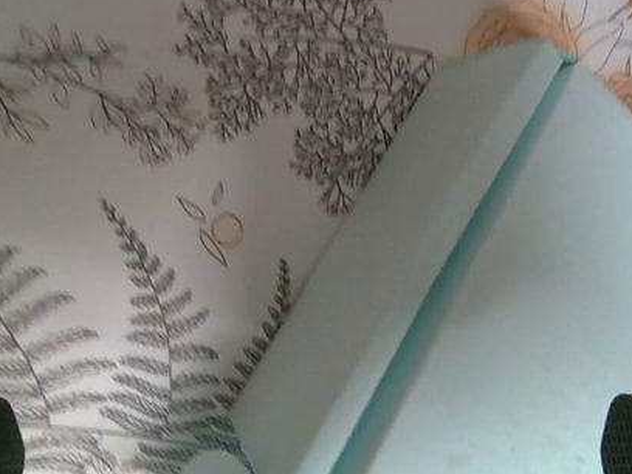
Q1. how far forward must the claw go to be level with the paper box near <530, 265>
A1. 3.1 centimetres

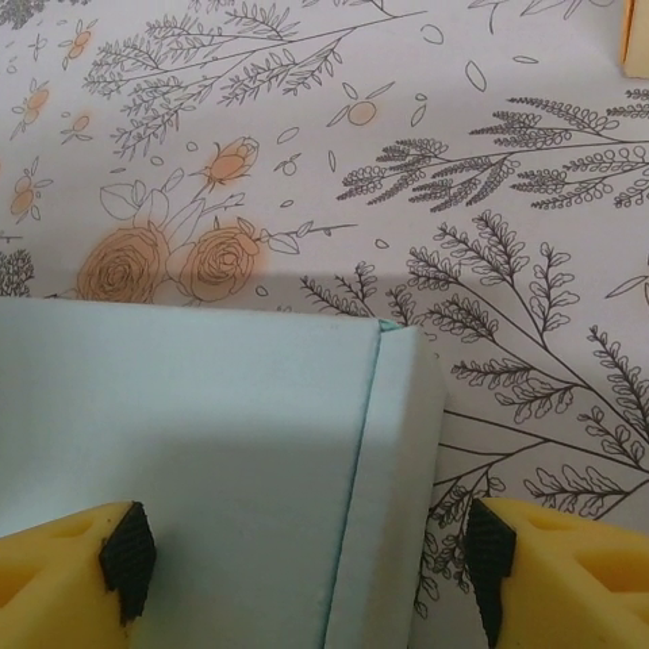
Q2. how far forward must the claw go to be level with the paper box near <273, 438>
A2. 0.9 centimetres

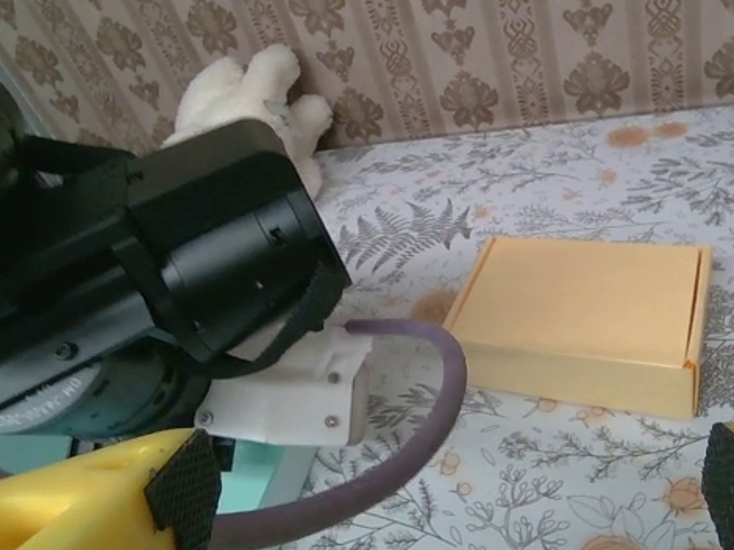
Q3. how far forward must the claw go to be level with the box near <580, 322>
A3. 23.1 centimetres

